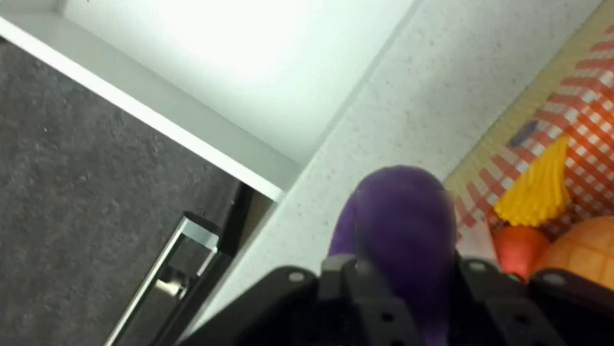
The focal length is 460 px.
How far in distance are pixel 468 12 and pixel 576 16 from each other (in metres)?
0.067

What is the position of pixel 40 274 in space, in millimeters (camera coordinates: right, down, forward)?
(-807, 308, 1384)

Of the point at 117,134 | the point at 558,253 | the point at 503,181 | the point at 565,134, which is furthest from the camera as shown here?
the point at 117,134

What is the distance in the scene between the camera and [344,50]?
0.456 meters

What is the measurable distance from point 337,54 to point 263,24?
0.078 metres

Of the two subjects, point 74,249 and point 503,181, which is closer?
point 503,181

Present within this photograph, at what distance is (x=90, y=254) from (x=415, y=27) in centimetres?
131.9

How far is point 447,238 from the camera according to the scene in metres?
0.138

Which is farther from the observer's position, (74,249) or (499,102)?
(74,249)

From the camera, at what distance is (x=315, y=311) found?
118mm

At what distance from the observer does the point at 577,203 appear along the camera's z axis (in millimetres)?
322

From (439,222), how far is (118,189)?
4.173ft

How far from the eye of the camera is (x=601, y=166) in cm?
31.2

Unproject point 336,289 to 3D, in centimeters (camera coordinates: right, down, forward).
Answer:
(0.8, 3.2, 12.4)

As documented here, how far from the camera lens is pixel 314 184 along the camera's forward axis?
33.0cm

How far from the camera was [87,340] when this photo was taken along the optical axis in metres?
1.466

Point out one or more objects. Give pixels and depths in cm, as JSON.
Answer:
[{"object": "purple plushie", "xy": [403, 214], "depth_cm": 13.9}]

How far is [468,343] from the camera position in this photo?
11.9 centimetres
